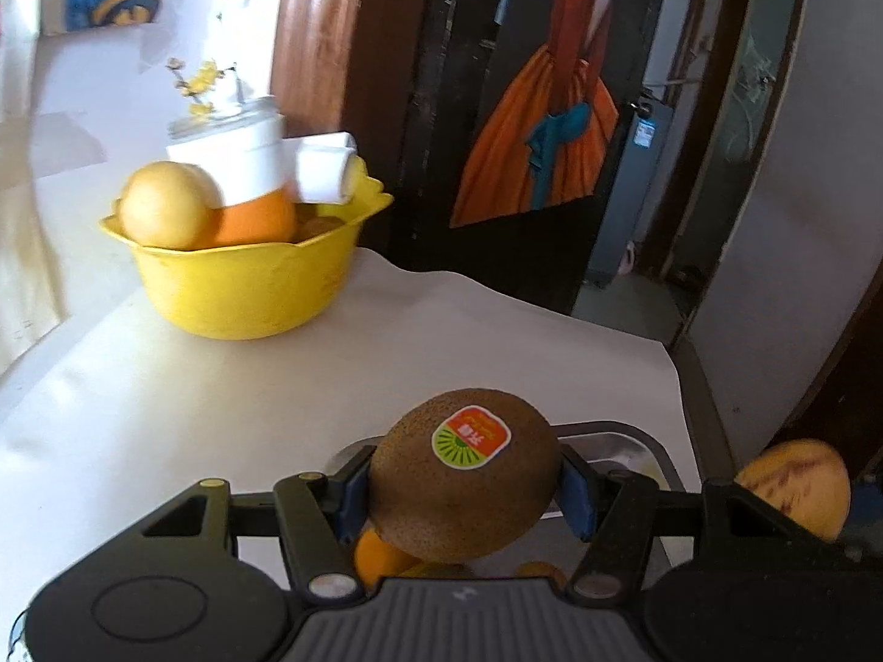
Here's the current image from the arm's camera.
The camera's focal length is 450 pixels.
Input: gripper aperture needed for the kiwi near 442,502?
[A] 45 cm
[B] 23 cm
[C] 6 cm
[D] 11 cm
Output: C
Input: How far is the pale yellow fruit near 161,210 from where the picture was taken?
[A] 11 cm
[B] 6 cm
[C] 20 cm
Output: C
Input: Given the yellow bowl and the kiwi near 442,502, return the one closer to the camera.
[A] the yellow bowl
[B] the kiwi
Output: B
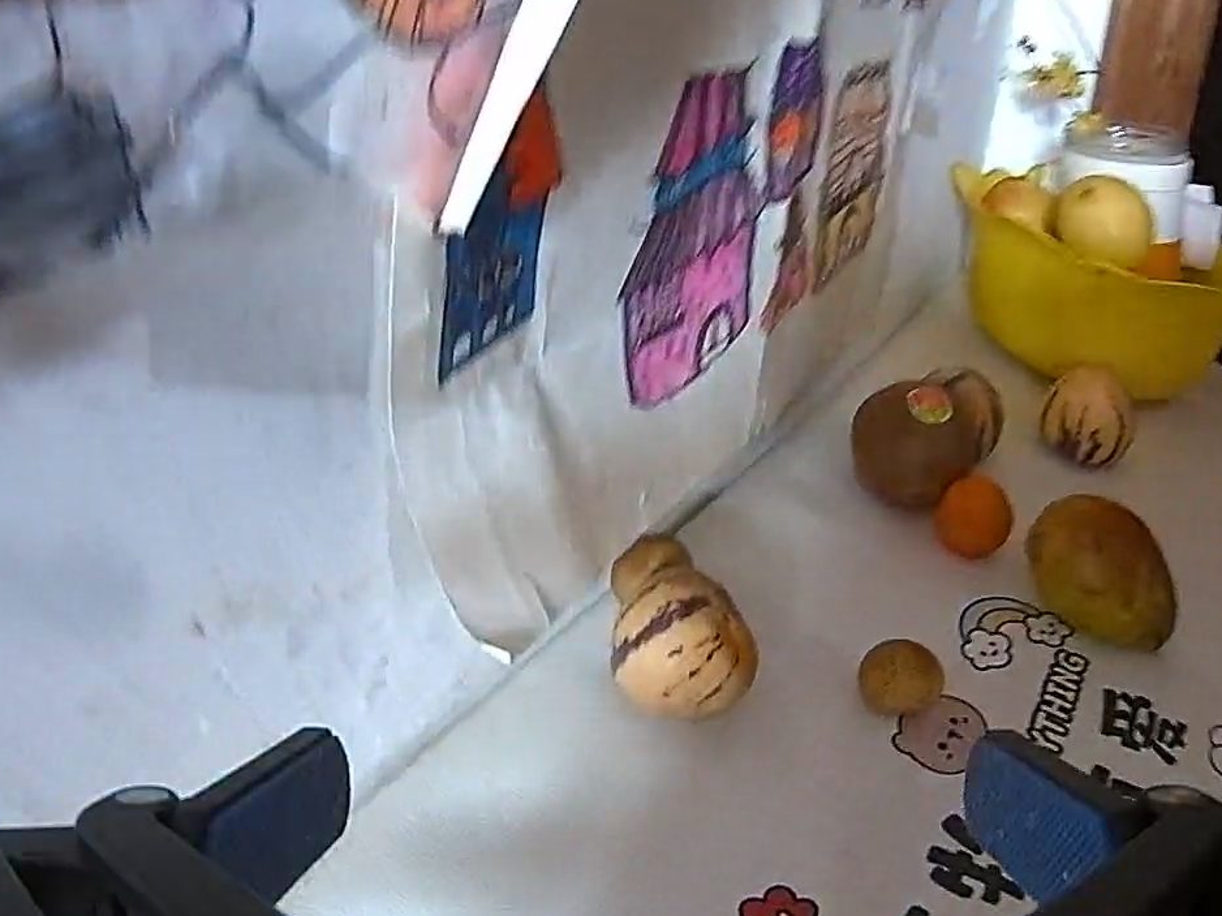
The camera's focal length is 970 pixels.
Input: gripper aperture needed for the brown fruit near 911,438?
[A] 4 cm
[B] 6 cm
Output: B
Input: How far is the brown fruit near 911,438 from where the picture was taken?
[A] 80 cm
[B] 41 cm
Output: B
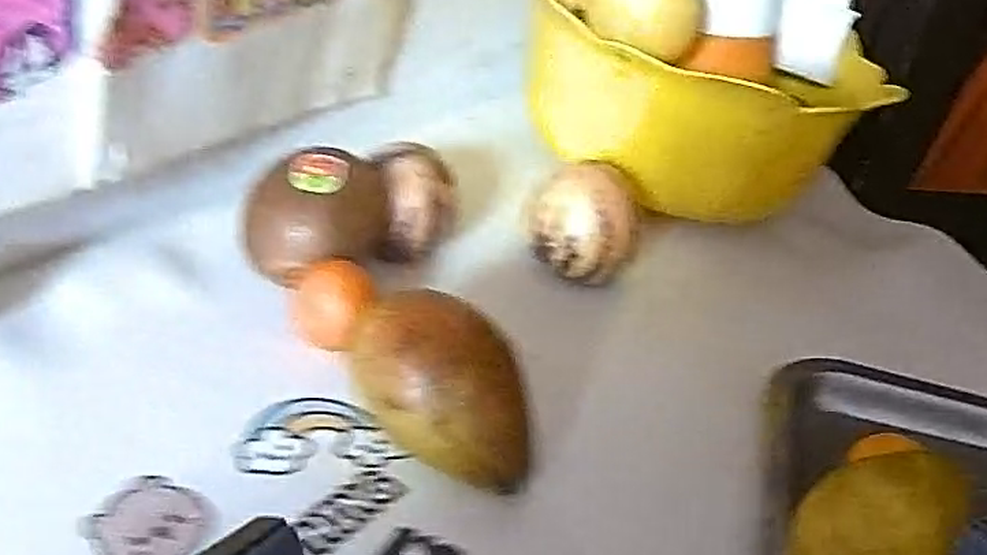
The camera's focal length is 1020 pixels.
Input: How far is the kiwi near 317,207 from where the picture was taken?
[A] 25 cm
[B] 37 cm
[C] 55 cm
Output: B
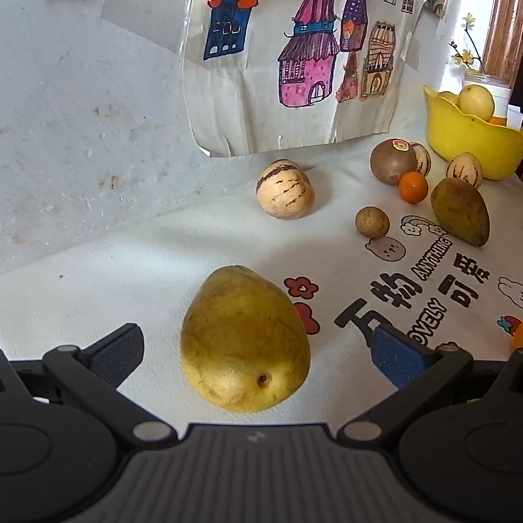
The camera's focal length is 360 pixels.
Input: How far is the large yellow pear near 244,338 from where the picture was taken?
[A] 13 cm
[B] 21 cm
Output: A
